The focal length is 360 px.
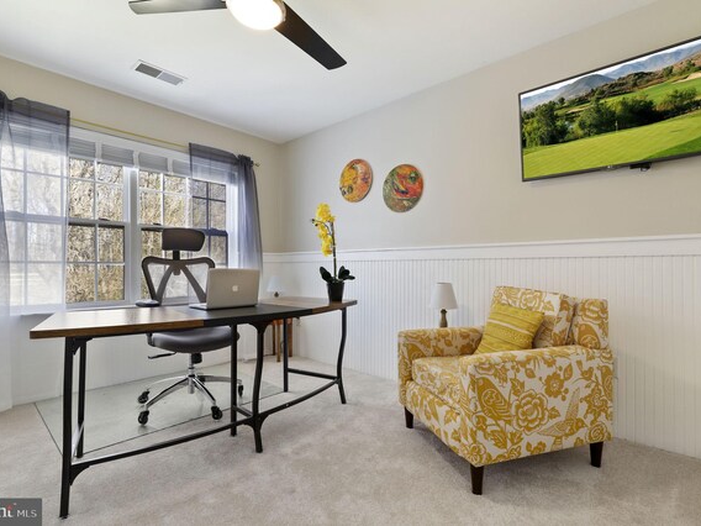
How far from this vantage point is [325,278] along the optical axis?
2598 mm

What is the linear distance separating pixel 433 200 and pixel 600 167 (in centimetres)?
118

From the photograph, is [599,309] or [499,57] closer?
[599,309]

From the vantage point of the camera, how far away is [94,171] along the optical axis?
307 centimetres

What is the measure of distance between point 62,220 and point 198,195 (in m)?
1.19

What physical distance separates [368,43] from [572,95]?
137 centimetres

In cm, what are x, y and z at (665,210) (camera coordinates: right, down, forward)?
(178, -30, 200)

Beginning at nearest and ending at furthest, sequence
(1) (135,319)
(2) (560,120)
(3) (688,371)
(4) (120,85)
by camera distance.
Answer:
1. (1) (135,319)
2. (3) (688,371)
3. (2) (560,120)
4. (4) (120,85)

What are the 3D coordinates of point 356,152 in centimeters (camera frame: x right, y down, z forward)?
(6, -112, 359)

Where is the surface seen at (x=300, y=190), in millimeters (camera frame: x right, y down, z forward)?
(-584, -844, 4150)

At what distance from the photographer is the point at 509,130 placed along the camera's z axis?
8.44 feet

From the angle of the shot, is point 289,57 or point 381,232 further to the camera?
point 381,232

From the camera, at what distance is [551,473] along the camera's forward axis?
1.73 m

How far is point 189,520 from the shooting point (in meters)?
1.42

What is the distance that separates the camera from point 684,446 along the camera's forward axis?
191 cm

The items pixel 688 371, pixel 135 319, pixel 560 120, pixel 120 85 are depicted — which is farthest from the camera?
pixel 120 85

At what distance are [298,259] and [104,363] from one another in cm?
204

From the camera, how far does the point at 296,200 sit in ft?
13.8

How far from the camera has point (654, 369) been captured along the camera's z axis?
2012mm

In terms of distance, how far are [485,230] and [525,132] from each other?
0.72m

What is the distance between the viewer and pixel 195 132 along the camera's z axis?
142 inches

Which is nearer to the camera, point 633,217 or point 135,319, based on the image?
point 135,319

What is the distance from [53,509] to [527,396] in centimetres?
207
